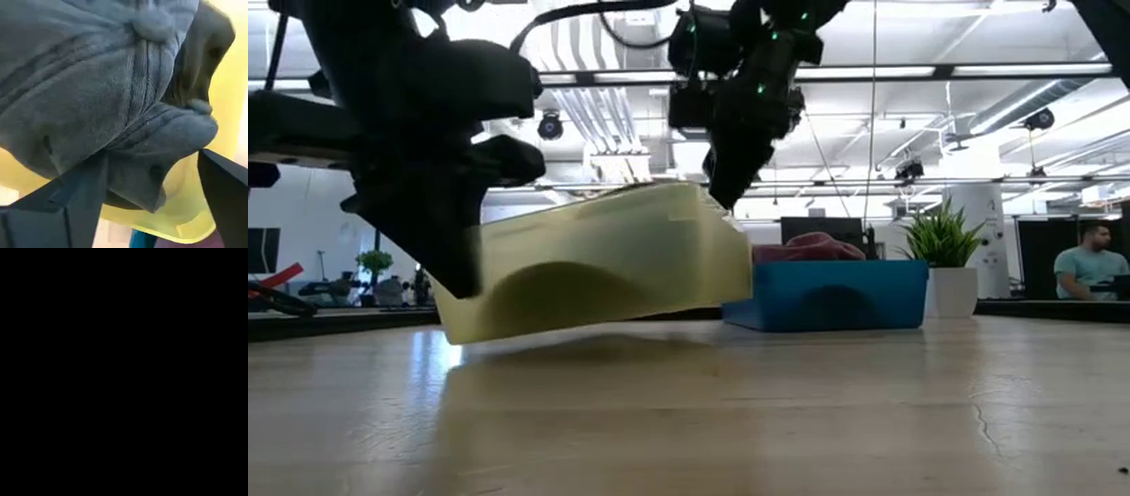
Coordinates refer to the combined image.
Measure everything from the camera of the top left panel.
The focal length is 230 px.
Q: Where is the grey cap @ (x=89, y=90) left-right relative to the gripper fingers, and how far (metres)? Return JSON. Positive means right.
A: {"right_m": -0.027}
